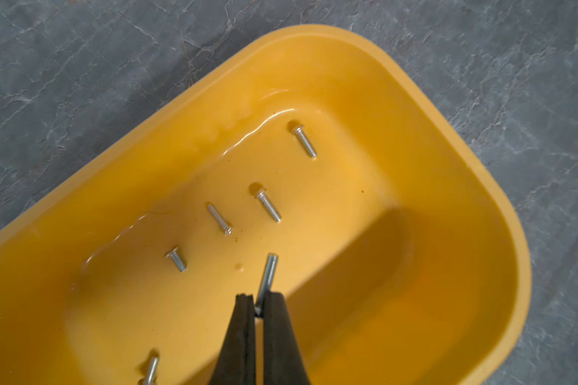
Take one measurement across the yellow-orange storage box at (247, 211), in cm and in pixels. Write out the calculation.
Physical span ≈ 21.6 cm
Edges: (26, 211), (514, 211)
Apparent span = 514 − 26 = 488 px
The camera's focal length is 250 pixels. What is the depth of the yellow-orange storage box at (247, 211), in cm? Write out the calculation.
Depth = focal length × physical span ÷ apparent span = 250 × 21.6 ÷ 488 = 11.1 cm
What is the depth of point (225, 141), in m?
0.169
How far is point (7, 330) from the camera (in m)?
0.125
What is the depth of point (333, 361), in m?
0.148
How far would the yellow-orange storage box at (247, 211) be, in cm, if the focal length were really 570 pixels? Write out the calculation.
Depth = focal length × physical span ÷ apparent span = 570 × 21.6 ÷ 488 = 25.2 cm
